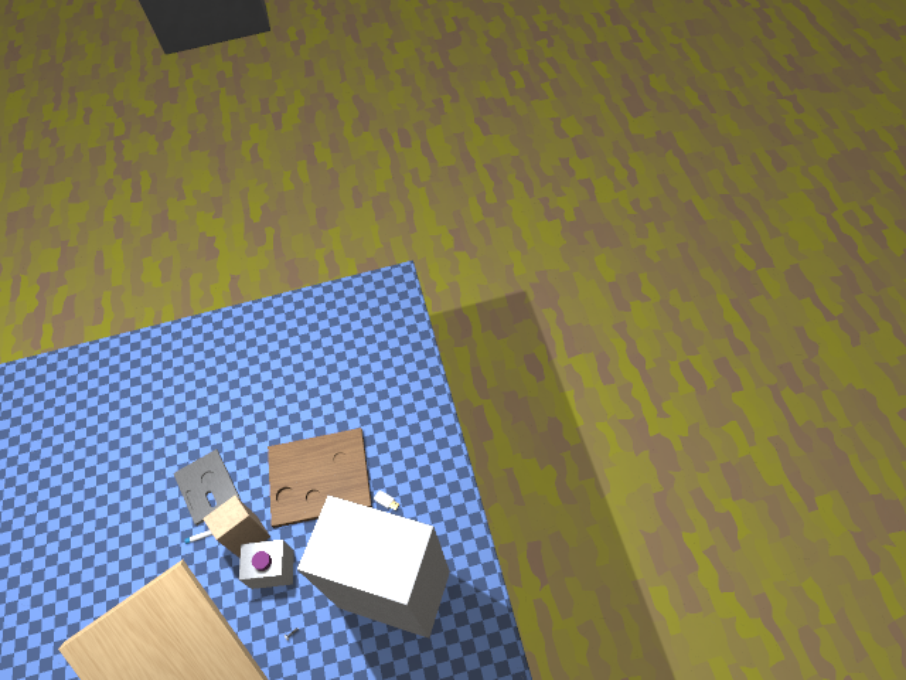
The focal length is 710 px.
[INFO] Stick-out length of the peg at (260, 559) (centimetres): 1.3 centimetres
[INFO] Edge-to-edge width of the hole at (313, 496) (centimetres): 2.4 centimetres
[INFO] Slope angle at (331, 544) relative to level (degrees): 0 deg
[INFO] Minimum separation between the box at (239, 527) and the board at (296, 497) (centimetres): 1.0 centimetres
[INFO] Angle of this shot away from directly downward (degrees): 32 deg
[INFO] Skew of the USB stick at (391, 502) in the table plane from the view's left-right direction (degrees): 32 deg
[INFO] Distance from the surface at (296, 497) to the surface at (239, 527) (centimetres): 12.2 centimetres
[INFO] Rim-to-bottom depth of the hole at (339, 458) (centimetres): 0.4 centimetres
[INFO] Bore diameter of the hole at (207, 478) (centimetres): 2.4 centimetres
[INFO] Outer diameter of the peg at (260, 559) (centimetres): 2.6 centimetres
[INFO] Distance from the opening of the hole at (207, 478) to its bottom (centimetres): 0.5 centimetres
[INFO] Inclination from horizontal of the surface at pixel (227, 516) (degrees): 0 deg
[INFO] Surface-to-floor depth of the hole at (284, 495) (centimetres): 1.0 centimetres
